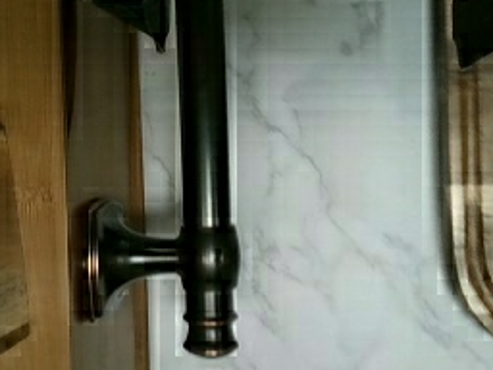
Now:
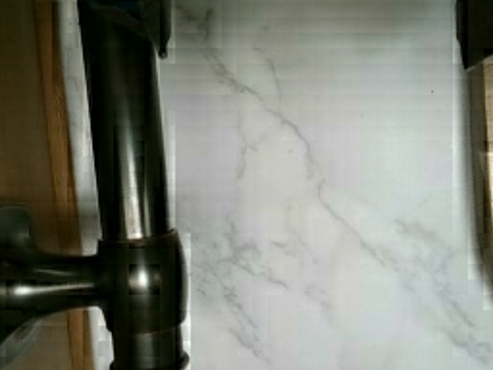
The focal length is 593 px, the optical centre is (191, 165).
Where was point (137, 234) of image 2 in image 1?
[209, 223]
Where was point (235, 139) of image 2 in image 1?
[266, 167]
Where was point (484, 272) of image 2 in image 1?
[447, 277]
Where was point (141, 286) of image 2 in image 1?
[210, 259]
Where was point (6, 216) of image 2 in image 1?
[114, 209]
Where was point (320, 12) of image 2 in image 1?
[334, 78]
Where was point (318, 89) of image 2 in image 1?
[330, 134]
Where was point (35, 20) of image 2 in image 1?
[126, 71]
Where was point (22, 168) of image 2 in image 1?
[116, 177]
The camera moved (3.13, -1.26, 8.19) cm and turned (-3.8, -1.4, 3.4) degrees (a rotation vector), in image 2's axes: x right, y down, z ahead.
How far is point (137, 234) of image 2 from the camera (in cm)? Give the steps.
In image 1: (209, 223)
Lens distortion: small
Corrected for the turn = (209, 223) rotated by (3.8, 1.4, -3.4) degrees = (226, 182)
Disparity in x = 226 − 137 = 89 px
Pixels from centre = 226 − 191 = 35 px
Depth = (focal length × move right − pixels from centre × move ahead) / disparity = (593 × 3.13 − 35 × 8.19) / 89 = (1856.09 − 286.65) / 89 = 1569.44 / 89 = 17.6 cm
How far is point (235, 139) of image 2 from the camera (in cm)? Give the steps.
In image 1: (266, 167)
Lens distortion: small
Corrected for the turn = (266, 167) rotated by (3.8, 1.4, -3.4) degrees = (280, 123)
Disparity in x = 280 − 235 = 45 px
Pixels from centre = 280 − 191 = 89 px
Depth = (focal length × move right − pixels from centre × move ahead) / disparity = (593 × 3.13 − 89 × 8.19) / 45 = (1856.09 − 728.91) / 45 = 1127.18 / 45 = 25.0 cm
